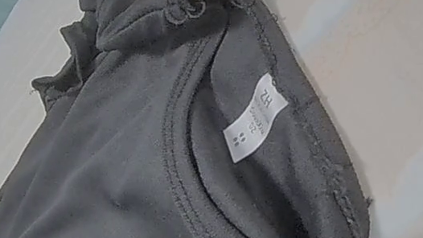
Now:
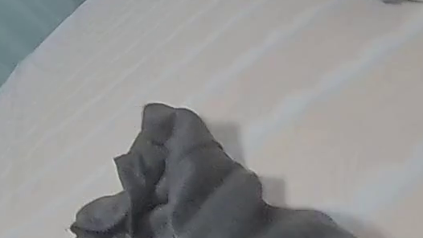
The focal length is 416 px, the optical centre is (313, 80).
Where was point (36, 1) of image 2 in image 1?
out of view
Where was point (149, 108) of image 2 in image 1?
out of view
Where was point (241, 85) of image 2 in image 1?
out of view
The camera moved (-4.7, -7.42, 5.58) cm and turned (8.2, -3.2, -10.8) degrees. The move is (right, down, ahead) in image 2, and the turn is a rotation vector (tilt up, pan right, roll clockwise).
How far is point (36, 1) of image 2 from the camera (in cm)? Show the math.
Same point in image 1: out of view, so can't triangulate
Depth ≈ 152.8 cm
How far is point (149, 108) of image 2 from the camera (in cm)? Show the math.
Same point in image 1: out of view, so can't triangulate
Depth ≈ 25.8 cm
